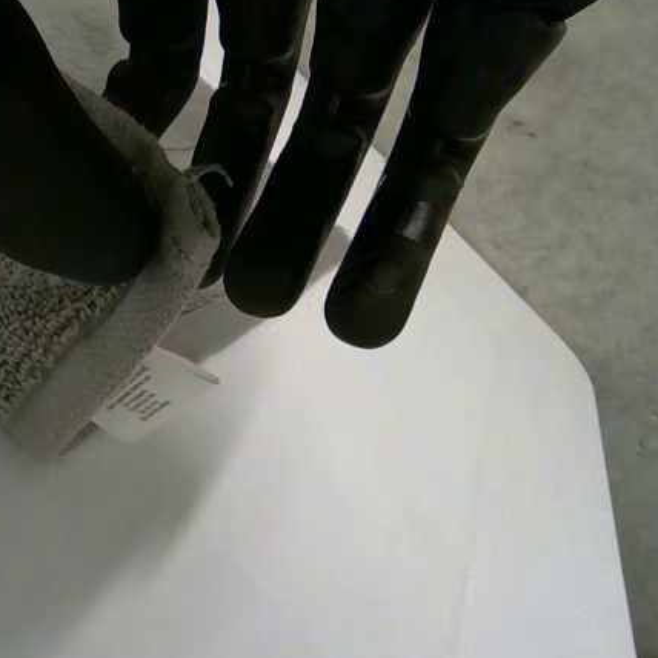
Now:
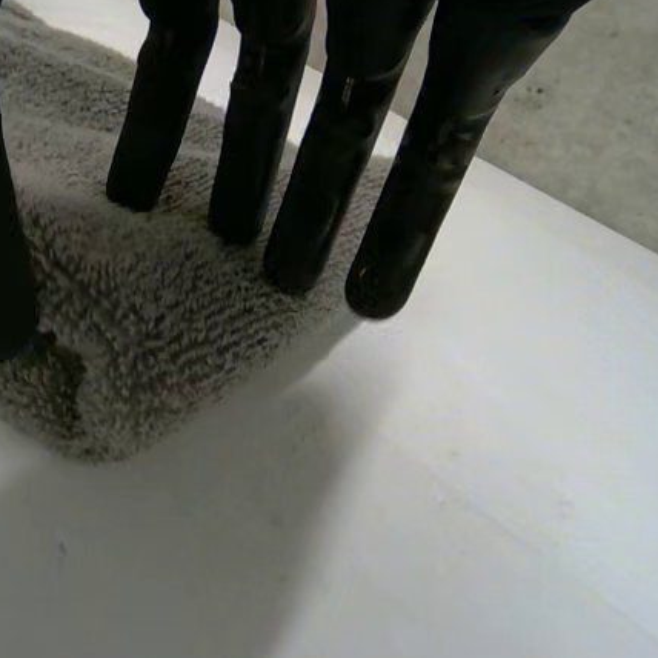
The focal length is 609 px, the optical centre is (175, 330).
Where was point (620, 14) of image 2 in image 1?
out of view
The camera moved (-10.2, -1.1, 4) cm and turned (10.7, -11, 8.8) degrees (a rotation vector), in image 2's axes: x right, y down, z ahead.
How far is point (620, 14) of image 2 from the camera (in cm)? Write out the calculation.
In image 1: out of view, so can't triangulate
Estimated depth ≈ 52.7 cm
